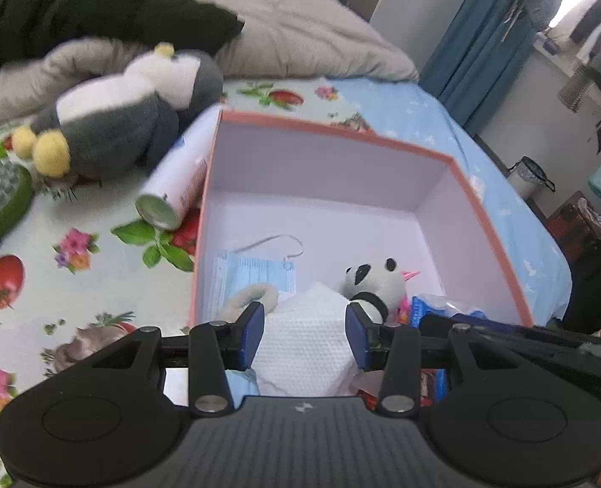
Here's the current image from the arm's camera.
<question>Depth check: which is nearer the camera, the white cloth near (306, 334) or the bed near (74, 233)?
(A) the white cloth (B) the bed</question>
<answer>(A) the white cloth</answer>
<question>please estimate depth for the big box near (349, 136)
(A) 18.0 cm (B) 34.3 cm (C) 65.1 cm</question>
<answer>(B) 34.3 cm</answer>
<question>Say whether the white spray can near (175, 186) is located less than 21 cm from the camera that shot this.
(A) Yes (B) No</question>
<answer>(B) No</answer>
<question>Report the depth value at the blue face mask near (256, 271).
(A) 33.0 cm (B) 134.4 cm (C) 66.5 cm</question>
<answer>(A) 33.0 cm</answer>
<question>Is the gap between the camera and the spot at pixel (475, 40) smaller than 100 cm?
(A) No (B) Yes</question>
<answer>(A) No</answer>
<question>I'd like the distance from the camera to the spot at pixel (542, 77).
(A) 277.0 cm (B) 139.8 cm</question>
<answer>(B) 139.8 cm</answer>
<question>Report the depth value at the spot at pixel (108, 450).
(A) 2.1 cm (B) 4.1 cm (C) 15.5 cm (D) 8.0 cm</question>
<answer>(B) 4.1 cm</answer>
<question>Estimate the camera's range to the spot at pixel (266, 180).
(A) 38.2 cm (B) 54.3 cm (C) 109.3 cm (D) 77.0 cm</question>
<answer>(A) 38.2 cm</answer>
